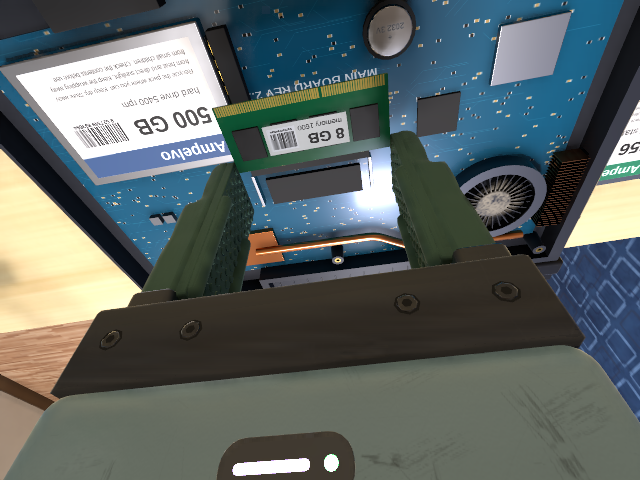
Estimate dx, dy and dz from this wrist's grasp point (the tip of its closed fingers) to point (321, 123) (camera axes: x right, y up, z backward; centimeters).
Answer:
(0.2, 1.7, 2.0)

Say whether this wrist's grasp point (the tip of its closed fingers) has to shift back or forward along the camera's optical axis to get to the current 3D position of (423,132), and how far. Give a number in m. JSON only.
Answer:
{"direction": "forward", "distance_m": 0.036}

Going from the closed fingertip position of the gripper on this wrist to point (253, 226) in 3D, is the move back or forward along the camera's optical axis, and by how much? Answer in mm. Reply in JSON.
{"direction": "forward", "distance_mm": 89}

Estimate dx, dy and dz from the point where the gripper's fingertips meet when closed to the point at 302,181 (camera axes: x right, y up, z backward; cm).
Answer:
(-1.0, 0.7, -5.8)

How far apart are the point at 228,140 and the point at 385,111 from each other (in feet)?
0.212

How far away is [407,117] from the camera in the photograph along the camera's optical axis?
0.182 metres

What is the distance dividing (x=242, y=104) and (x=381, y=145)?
0.059 meters

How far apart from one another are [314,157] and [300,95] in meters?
0.027

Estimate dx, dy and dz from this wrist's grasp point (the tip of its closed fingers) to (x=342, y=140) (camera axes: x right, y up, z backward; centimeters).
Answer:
(1.1, 1.2, 1.5)

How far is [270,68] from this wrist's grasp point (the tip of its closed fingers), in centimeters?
6.1

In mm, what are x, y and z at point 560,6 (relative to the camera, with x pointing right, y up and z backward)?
(107, 104, -146)

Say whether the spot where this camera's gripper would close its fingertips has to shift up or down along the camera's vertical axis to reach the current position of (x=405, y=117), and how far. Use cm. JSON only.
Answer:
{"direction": "up", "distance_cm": 3.8}

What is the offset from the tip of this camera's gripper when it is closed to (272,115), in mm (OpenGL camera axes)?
(-17, 19, 22)

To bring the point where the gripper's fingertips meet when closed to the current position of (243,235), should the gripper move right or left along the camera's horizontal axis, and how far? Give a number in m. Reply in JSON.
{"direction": "left", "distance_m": 0.031}

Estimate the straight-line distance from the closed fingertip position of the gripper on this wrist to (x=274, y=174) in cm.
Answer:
6.4

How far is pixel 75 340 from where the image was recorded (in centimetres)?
198.1

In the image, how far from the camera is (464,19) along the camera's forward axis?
0.489 ft

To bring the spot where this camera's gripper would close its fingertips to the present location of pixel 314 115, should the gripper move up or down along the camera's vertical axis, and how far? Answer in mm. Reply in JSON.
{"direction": "up", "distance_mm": 19}

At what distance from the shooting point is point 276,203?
221mm

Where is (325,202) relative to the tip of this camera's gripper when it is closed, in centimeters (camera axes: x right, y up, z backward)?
(0.5, -0.4, -7.4)
